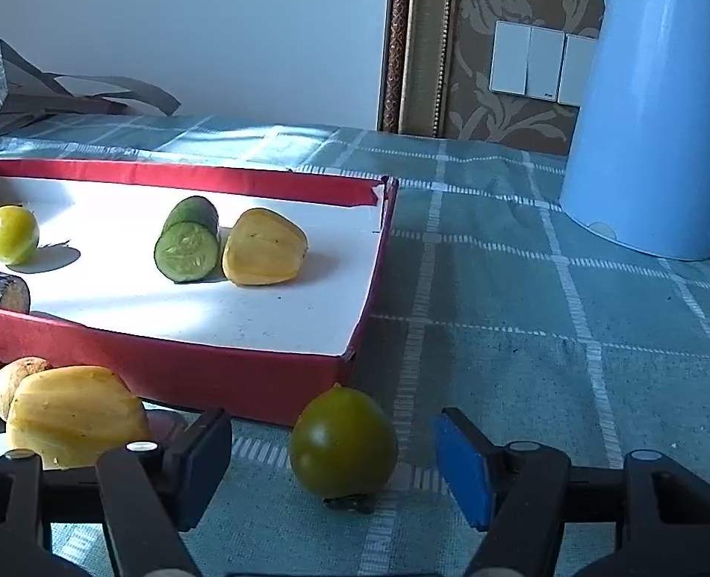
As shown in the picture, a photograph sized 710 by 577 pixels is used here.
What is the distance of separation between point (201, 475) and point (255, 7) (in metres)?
0.736

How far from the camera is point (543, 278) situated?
1.091ft

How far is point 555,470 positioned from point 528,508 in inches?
0.55

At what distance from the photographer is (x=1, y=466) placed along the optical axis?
7.7cm

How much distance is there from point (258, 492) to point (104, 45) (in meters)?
0.816

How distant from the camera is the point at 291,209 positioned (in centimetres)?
35.6

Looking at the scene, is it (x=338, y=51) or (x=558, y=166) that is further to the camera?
(x=338, y=51)

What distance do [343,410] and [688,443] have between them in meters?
0.157

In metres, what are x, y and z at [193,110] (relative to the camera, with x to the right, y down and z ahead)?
(-0.237, -0.264, 0.772)

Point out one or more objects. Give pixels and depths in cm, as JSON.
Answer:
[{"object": "green tomato", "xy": [342, 449], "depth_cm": 16.4}, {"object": "teal checked cloth", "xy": [599, 356], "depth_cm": 25.9}]

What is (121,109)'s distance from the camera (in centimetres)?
63.8

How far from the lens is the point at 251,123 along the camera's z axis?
605 mm

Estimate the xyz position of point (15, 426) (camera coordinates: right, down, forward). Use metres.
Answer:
(-0.109, 0.045, 0.153)

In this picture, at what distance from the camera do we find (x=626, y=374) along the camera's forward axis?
24.8cm

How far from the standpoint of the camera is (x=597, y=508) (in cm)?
8.4

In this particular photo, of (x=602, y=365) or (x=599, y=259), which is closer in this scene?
(x=602, y=365)

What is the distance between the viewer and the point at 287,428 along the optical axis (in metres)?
0.204

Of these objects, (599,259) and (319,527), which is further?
(599,259)
